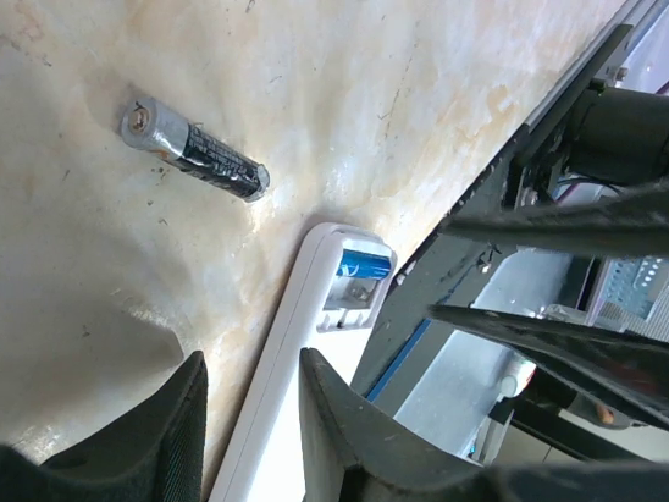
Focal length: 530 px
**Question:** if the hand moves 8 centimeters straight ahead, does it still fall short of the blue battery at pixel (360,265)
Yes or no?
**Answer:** no

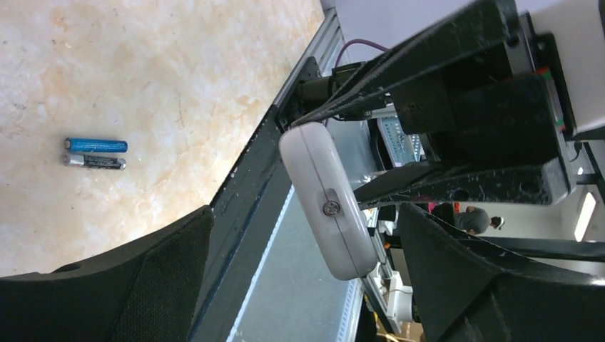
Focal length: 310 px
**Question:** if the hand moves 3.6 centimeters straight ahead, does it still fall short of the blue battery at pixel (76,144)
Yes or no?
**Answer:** yes

